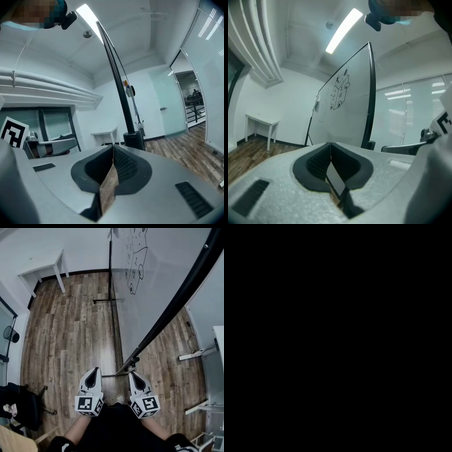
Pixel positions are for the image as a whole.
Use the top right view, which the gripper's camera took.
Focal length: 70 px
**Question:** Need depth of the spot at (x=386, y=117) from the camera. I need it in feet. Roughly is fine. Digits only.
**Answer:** 6

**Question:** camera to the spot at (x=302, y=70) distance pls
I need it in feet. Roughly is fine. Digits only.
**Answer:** 7

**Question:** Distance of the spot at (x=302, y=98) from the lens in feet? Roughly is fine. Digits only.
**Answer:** 6

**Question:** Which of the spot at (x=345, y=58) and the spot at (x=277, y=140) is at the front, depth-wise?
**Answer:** spot at (x=277, y=140)

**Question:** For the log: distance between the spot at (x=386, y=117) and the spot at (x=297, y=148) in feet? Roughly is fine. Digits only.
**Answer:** 9

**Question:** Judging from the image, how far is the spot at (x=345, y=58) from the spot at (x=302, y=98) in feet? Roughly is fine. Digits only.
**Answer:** 7

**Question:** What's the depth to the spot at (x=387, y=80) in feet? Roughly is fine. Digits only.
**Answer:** 6

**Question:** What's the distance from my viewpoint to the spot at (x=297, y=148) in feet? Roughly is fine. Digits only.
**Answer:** 6

